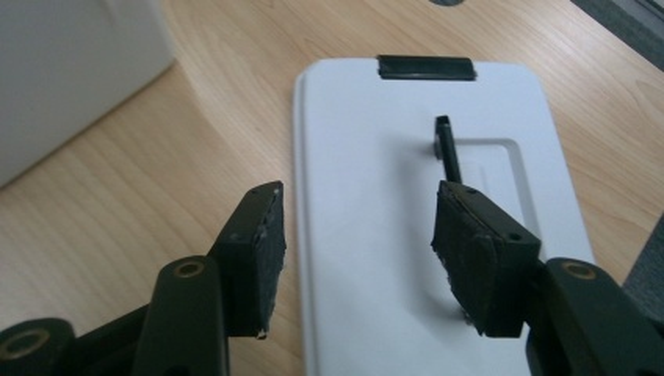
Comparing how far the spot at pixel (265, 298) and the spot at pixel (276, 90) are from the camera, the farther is the spot at pixel (276, 90).
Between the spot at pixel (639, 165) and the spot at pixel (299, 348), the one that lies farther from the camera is the spot at pixel (639, 165).
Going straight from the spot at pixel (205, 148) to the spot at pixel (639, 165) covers 32.7 centimetres.
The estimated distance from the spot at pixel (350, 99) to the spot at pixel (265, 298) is 16.2 centimetres.
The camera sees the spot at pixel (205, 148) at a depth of 22.2 centimetres.
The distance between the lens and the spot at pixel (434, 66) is 23.2 centimetres.
